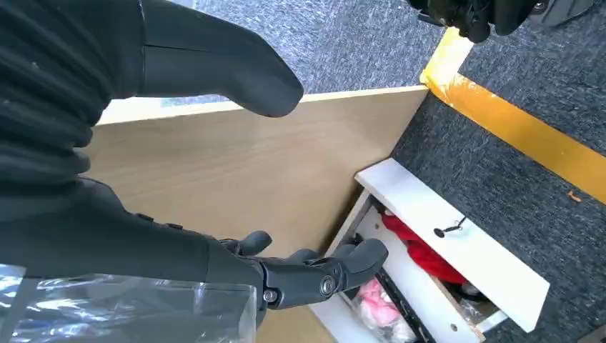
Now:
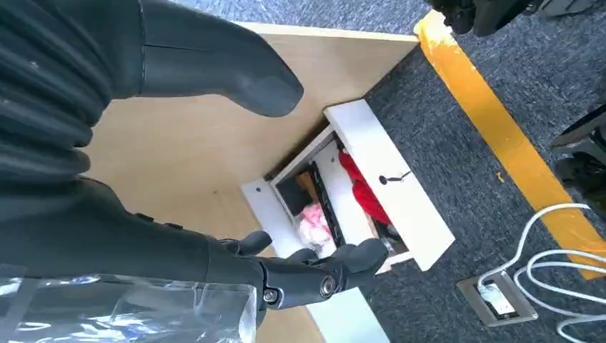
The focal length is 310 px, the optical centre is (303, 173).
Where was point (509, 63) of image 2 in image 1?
[530, 80]
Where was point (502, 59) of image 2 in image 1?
[521, 79]
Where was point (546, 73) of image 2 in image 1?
[575, 77]
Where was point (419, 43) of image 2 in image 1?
[429, 90]
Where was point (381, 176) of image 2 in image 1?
[435, 229]
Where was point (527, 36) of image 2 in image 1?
[538, 51]
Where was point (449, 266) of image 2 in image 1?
[557, 322]
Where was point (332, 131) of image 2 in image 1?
[369, 196]
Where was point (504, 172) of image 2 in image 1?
[576, 190]
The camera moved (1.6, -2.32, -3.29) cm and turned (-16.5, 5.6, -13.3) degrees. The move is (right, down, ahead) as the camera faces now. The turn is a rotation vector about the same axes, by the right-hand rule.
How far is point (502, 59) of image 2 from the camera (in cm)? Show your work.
Same point in image 1: (521, 79)
Lens distortion: small
With the camera's turn undone = (521, 79) rotated by (16.5, -5.6, 13.3) degrees = (526, 36)
Parallax in x = 526 - 502 = 24 px
Pixels from centre = 526 - 303 = 223 px
Depth = (focal length * move right - pixels from centre * move ahead) / parallax = (310 * 1.6 - 223 * (-3.29)) / 24 = (496 - (-733.67)) / 24 = 1229.67 / 24 = 51.2 cm
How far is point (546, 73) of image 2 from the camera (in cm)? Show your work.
Same point in image 1: (575, 77)
Lens distortion: small
With the camera's turn undone = (575, 77) rotated by (16.5, -5.6, 13.3) degrees = (575, 49)
Parallax in x = 575 - 546 = 29 px
Pixels from centre = 575 - 303 = 272 px
Depth = (focal length * move right - pixels from centre * move ahead) / parallax = (310 * 1.6 - 272 * (-3.29)) / 29 = (496 - (-894.88)) / 29 = 1390.88 / 29 = 48.0 cm
